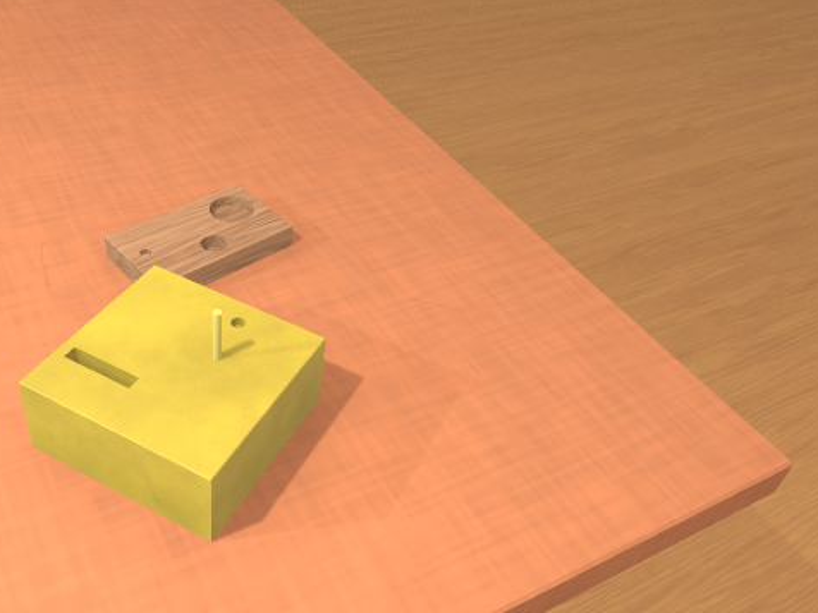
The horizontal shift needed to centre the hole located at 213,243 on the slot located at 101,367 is 15.1 centimeters.
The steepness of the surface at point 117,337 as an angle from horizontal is 0°.
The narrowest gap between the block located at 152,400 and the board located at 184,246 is 1.8 centimeters.
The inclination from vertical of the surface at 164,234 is 90°.
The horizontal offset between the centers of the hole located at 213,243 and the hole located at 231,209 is 4.0 centimeters.
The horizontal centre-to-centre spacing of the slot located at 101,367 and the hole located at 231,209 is 19.1 centimeters.
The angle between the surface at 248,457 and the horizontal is 90°.
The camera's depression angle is 41°.
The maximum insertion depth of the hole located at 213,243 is 1.0 centimeters.
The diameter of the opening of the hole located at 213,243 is 1.7 centimeters.
